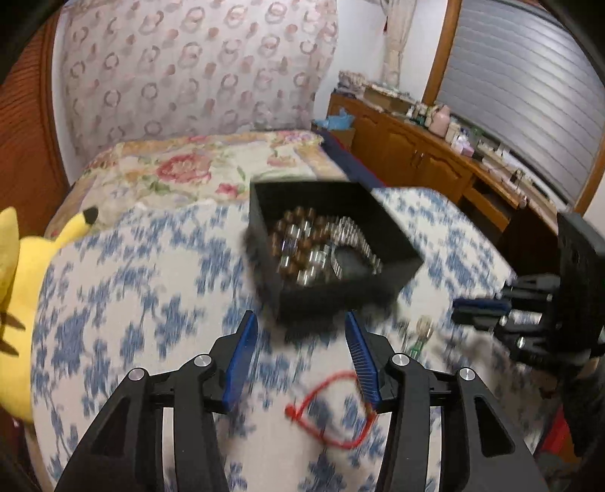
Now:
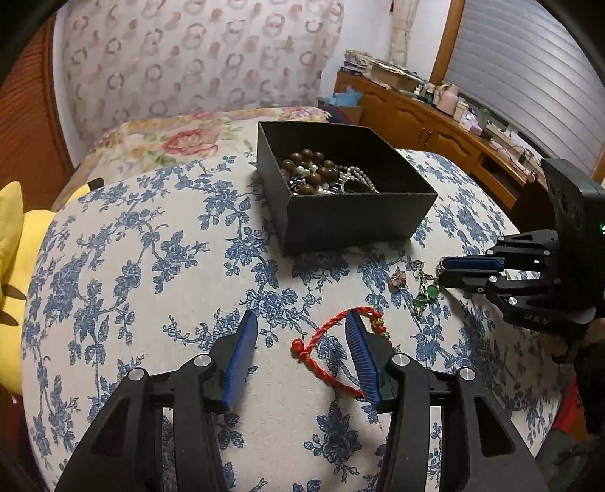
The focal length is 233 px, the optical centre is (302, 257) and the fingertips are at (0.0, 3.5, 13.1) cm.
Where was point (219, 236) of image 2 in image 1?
[215, 303]
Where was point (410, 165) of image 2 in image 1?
[400, 229]
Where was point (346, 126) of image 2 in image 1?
[337, 183]
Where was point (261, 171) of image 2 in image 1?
[253, 229]
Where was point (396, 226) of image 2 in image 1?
[383, 288]
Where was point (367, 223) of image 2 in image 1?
[355, 292]
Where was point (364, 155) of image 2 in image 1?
[356, 205]
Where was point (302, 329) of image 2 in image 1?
[294, 393]
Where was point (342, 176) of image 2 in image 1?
[333, 235]
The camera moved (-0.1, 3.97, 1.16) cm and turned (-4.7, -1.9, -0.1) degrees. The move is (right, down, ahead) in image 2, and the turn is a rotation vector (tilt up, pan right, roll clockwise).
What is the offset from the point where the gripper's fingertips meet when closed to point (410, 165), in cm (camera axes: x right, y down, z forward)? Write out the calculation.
Same point in image 1: (400, 229)
Lens distortion: too large to triangulate
Estimated depth ~ 18.7 cm
Right of the camera ~ 9.9 cm
Down from the camera ~ -8.5 cm
From the fingertips = (right, down, depth) - fingertips = (9.9, -8.5, 18.7) - (0.0, 3.5, 13.1) = (9.9, -12.0, 5.6) cm
Between the fingers? no
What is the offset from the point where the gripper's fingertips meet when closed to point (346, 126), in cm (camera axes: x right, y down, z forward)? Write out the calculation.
Same point in image 1: (337, 183)
Lens distortion: too large to triangulate
Estimated depth ~ 22.3 cm
Right of the camera ~ 4.8 cm
Down from the camera ~ -14.3 cm
From the fingertips = (right, down, depth) - fingertips = (4.8, -14.3, 22.3) - (0.0, 3.5, 13.1) = (4.8, -17.8, 9.2) cm
Between the fingers? no
